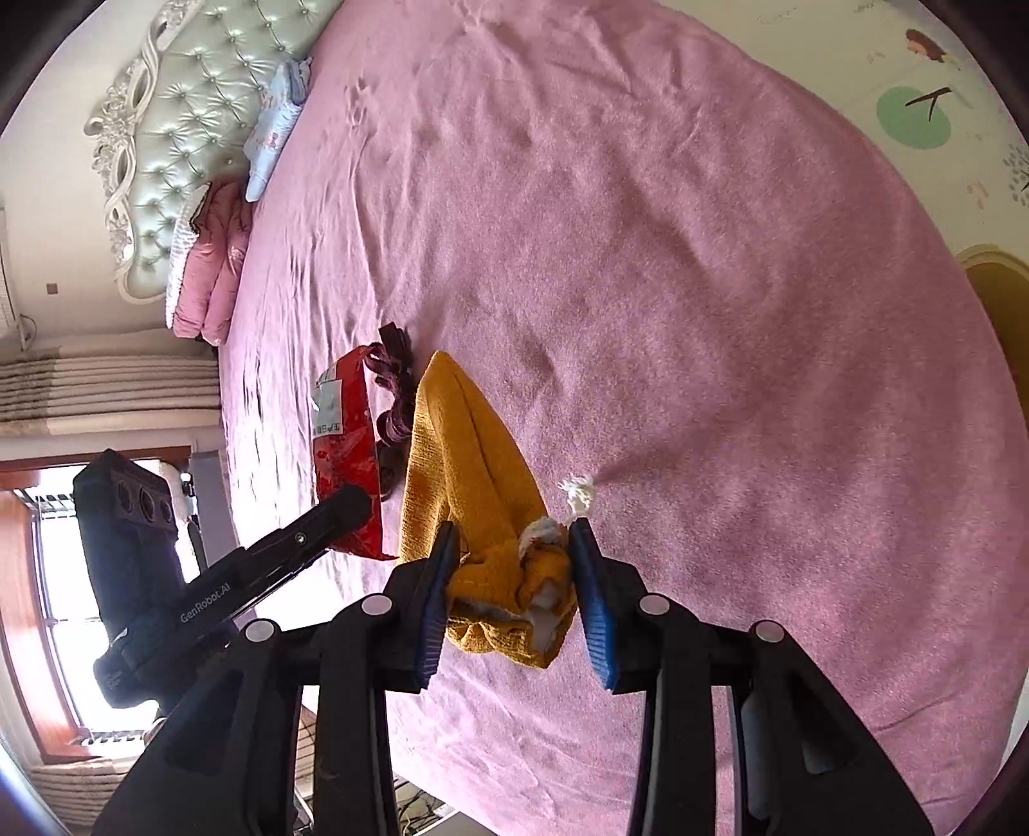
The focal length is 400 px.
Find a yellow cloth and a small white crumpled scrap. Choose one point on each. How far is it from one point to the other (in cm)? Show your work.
Yellow cloth: at (464, 463), depth: about 12.8 cm
Small white crumpled scrap: at (579, 494), depth: about 21.9 cm
Gap in the image plane: about 5.9 cm
Depth gap = 21.9 - 12.8 = 9.1 cm
Distance = sqrt(gap in the image plane^2 + depth gap^2) = sqrt(5.9^2 + 9.1^2) = 10.8 cm
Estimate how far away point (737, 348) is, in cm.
15.7
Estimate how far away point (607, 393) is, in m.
0.206
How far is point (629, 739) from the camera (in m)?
0.190
